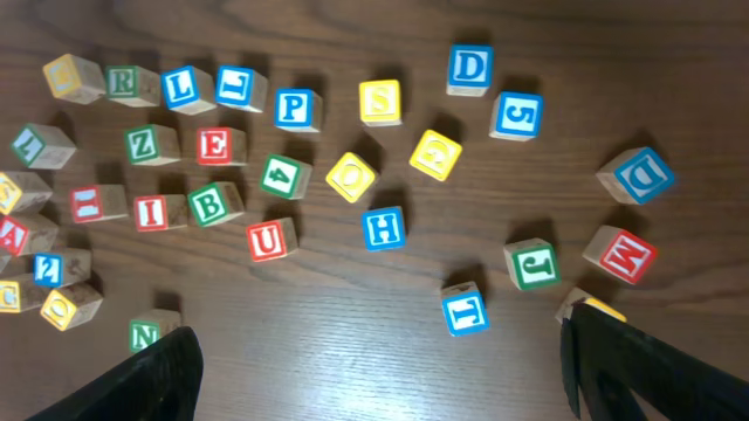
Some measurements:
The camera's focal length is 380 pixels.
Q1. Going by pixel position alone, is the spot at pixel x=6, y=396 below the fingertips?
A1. Yes.

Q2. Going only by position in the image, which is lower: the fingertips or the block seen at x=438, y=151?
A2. The fingertips.

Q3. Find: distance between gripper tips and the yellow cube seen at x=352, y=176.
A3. Roughly 212 millimetres.

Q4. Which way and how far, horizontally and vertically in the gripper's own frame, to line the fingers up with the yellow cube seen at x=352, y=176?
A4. Left 16 millimetres, then down 29 millimetres.

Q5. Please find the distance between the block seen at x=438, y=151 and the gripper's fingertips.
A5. Approximately 213 millimetres.

